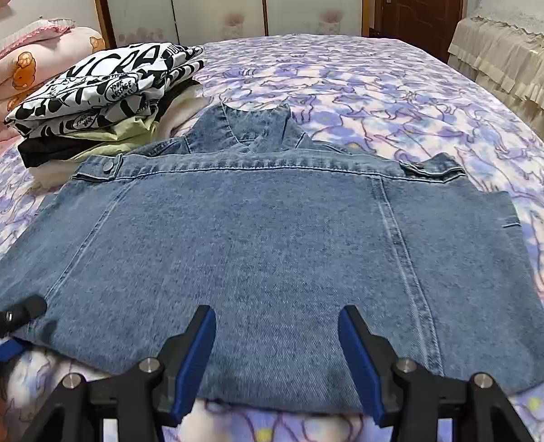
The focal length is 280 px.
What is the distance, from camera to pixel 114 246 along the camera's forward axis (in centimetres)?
22.6

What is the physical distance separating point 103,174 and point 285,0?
6.365 feet

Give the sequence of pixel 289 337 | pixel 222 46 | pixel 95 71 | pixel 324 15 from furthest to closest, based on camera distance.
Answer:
pixel 324 15 > pixel 222 46 > pixel 95 71 > pixel 289 337

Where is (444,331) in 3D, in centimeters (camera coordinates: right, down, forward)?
(12.2, 7.6, 15.6)

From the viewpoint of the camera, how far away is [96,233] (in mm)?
244

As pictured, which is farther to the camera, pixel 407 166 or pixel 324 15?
pixel 324 15

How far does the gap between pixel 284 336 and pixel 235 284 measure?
2.07 inches

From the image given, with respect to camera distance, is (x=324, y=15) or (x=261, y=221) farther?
(x=324, y=15)

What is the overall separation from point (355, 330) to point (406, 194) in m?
0.211

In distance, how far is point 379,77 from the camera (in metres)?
0.553

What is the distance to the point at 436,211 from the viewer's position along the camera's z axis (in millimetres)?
239

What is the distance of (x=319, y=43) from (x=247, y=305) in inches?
44.26

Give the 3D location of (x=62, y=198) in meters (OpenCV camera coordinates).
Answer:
(-0.285, -0.035, 0.300)

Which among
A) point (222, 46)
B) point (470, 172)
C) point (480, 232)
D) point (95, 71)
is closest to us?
point (480, 232)

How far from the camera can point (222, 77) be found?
2.026 feet

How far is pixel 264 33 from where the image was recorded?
170.6cm

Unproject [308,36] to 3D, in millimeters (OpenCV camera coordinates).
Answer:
(174, -899, 1127)

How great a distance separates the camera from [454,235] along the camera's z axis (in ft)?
0.700

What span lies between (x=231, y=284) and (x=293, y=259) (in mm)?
51

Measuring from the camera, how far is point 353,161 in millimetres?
293

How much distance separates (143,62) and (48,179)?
0.257 metres

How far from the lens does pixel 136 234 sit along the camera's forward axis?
0.766 ft

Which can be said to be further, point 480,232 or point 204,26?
point 204,26
